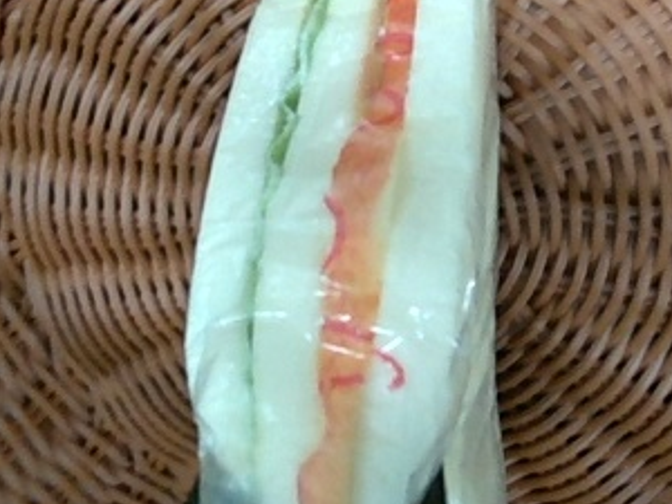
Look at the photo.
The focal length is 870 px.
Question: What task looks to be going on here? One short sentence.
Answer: It looks like a sandwich is being picked from or placed in a wicker basket.

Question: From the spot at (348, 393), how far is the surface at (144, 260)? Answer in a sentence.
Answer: The spot at (348, 393) and the surface at (144, 260) are 12.1 centimeters apart.

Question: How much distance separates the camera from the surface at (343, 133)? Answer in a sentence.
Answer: Measured from the camera, the surface at (343, 133) is 14.7 centimeters away.

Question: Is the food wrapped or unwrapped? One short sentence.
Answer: It's wrapped in clear plastic.

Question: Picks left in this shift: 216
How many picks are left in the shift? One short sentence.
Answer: There are 216 picks left in the shift.

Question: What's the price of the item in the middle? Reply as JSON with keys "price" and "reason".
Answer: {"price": null, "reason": "can't tell the price from the photo"}

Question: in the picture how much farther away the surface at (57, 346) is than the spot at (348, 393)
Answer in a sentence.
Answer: Along the optical axis, the surface at (57, 346) is offset behind the spot at (348, 393) by 12.0 centimeters.

